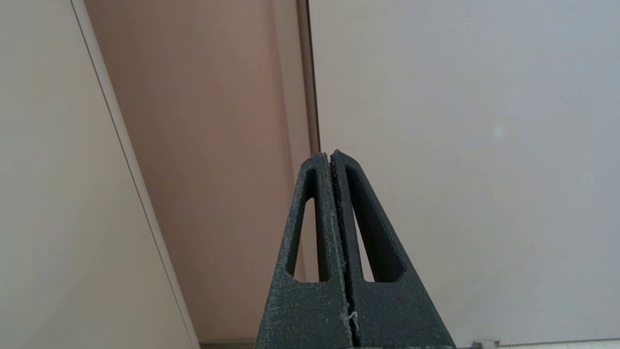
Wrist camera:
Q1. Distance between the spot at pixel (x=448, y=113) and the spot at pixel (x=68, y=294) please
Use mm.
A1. 548 mm

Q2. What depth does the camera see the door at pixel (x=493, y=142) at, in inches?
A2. 24 in

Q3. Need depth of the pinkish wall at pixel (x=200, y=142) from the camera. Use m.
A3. 0.64 m

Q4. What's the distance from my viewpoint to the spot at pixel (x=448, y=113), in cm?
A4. 58 cm

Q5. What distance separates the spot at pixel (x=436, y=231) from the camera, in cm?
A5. 69 cm

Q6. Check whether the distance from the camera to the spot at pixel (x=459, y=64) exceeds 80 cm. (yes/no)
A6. no

